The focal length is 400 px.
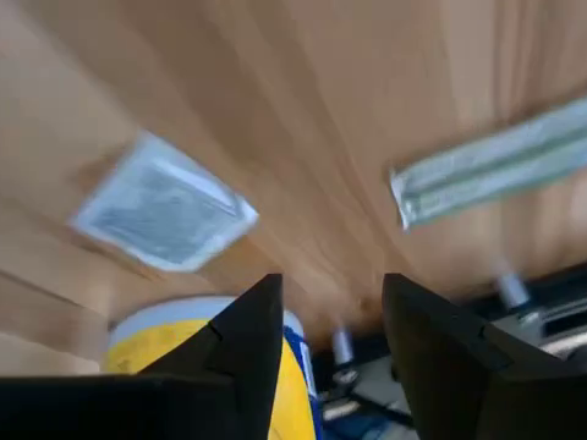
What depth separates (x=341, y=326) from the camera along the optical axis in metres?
0.270

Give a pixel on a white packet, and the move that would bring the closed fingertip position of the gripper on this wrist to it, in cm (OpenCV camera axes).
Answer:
(166, 219), offset (-6.3, -1.9, 4.6)

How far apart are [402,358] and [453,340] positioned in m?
0.025

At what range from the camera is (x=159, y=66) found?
107mm

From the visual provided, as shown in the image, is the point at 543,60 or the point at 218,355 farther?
the point at 543,60

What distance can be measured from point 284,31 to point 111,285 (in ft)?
0.464

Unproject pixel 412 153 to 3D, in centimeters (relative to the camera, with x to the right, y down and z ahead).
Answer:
(4.5, -2.5, 14.9)

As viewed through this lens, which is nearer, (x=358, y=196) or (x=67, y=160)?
(x=67, y=160)

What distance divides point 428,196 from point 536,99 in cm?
5.4

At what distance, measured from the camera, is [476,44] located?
117mm

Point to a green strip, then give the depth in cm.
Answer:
[522,157], 16.0 cm

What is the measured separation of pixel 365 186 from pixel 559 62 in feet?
0.254

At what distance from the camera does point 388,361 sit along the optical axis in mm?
264

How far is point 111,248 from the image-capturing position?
6.47 inches

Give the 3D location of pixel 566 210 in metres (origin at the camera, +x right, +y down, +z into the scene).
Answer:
(0.141, -0.005, 0.199)

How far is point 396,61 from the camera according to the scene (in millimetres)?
117

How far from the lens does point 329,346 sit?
0.981 ft

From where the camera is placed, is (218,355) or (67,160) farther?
(67,160)

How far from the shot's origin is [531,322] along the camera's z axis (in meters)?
0.253
